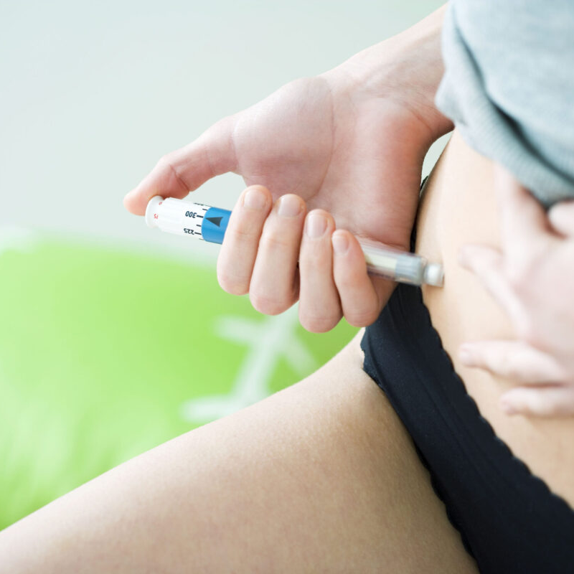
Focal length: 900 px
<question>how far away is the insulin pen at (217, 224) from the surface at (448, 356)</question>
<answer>13.5 centimeters</answer>
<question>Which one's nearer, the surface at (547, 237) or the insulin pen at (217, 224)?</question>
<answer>the surface at (547, 237)</answer>
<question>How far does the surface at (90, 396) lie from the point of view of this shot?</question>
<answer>64.0 centimeters</answer>
